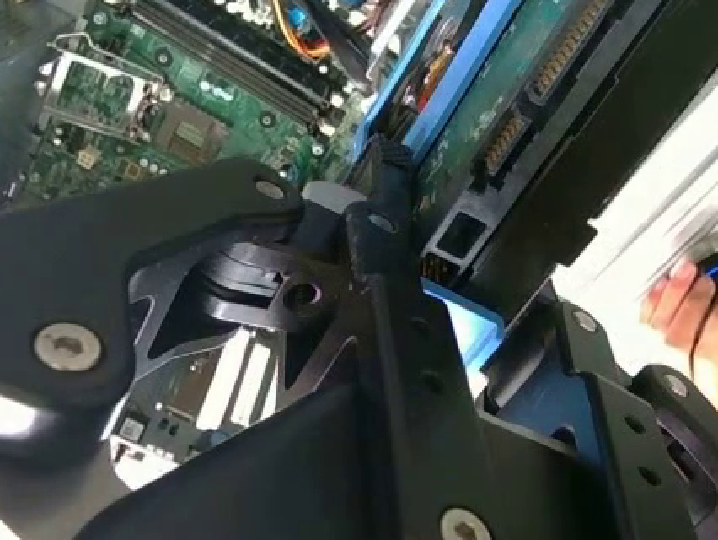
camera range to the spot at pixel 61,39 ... 41.2 cm
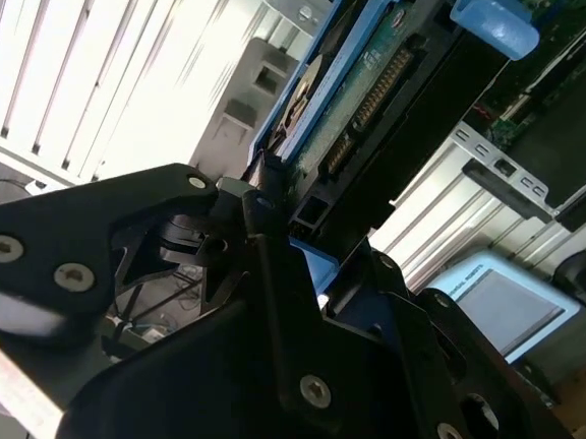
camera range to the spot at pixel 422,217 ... 56.7 cm
